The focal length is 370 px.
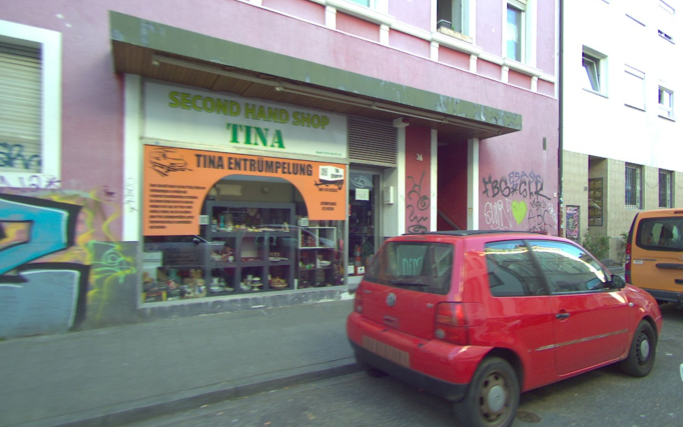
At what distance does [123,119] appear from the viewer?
4848 millimetres

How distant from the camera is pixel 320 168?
20.8ft

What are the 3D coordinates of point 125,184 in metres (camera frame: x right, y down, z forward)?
(-2.83, -0.37, 4.84)

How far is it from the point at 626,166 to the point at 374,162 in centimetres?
1070

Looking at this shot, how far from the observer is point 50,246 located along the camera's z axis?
4.45 metres

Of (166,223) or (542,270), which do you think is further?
(166,223)

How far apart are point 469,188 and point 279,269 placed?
4.49 metres

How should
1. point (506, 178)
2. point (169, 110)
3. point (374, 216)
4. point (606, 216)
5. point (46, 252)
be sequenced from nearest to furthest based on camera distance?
point (46, 252)
point (169, 110)
point (374, 216)
point (506, 178)
point (606, 216)

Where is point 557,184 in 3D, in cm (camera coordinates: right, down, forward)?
(577, -73, 990)

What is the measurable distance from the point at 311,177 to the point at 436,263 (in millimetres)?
3767

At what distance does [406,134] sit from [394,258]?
4.45m

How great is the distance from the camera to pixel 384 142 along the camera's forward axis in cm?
706

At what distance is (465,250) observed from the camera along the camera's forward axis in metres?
2.92

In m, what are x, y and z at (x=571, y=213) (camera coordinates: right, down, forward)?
(6.50, 0.00, 10.46)

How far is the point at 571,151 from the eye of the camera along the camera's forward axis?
34.2ft

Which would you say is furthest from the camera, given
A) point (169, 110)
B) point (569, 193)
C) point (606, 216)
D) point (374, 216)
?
point (606, 216)

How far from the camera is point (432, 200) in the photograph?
761 cm

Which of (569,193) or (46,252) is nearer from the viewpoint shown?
(46,252)

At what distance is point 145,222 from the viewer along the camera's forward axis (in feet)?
16.4

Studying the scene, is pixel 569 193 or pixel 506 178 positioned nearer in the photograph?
pixel 506 178

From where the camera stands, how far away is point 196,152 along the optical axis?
5.33m

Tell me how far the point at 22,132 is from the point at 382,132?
17.5 feet

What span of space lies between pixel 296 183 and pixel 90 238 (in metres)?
2.95
